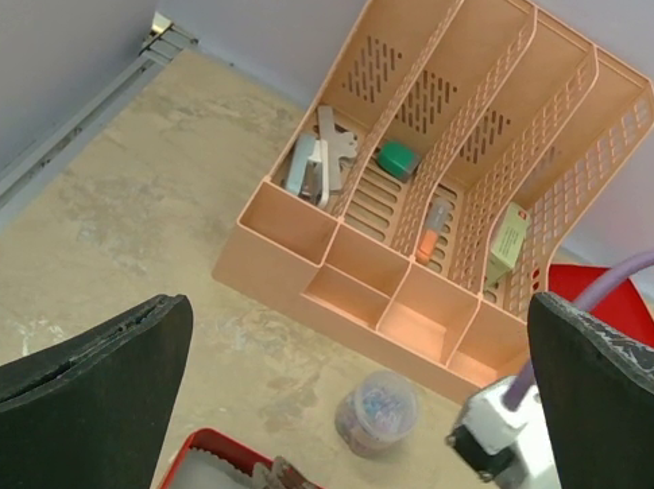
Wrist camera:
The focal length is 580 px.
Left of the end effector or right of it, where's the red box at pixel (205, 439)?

Left.

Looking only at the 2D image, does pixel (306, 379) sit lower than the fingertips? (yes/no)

Yes.

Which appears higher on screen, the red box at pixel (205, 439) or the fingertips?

The fingertips.

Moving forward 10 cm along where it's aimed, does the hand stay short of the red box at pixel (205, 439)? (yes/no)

No.

